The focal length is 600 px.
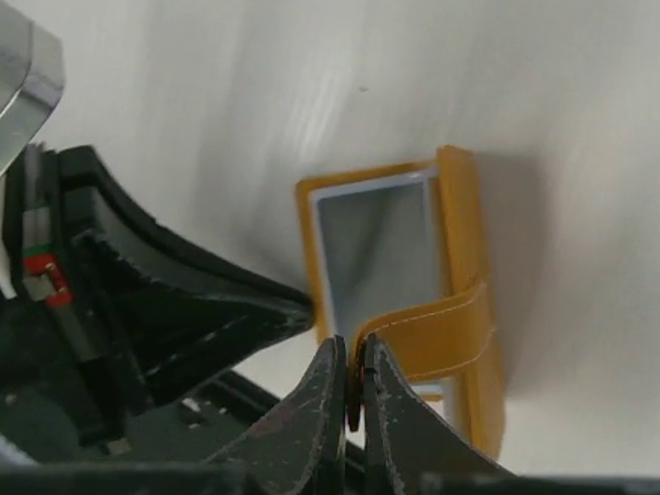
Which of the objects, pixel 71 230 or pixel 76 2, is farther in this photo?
pixel 76 2

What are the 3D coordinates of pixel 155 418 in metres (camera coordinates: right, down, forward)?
(-0.100, 0.098, 0.343)

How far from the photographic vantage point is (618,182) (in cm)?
21.1

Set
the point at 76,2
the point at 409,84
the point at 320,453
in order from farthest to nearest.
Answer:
the point at 76,2 > the point at 409,84 > the point at 320,453

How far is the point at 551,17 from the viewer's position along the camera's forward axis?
21.7cm

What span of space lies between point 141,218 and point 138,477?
208mm

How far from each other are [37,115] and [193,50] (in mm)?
158

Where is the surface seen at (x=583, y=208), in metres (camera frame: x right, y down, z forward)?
(0.096, -0.015, 0.218)

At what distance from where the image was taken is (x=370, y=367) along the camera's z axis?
11.9 cm

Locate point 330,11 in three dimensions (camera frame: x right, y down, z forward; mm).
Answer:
(1, -103, 262)

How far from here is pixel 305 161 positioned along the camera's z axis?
27.7 centimetres

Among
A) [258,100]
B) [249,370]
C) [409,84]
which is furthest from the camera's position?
[249,370]

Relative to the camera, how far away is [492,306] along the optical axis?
0.776ft

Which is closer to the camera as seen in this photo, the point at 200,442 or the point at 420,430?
the point at 420,430

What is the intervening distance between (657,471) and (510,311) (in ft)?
0.270

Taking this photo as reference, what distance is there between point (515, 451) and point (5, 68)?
0.730ft

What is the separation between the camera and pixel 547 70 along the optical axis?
8.65 inches

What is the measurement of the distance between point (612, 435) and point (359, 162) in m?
0.153

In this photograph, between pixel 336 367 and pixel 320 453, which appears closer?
pixel 320 453

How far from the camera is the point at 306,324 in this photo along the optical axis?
27.3 centimetres

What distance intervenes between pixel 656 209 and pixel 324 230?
5.27 inches

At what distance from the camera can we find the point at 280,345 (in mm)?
296

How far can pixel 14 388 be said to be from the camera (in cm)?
21.4
